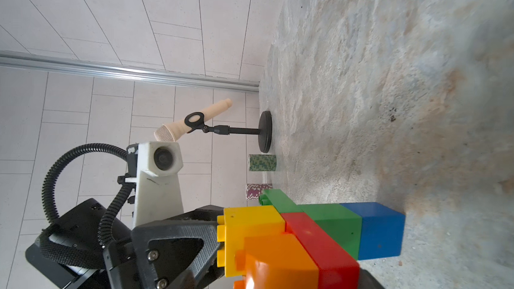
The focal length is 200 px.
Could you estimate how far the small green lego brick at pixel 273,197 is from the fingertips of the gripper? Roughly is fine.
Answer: roughly 86 mm
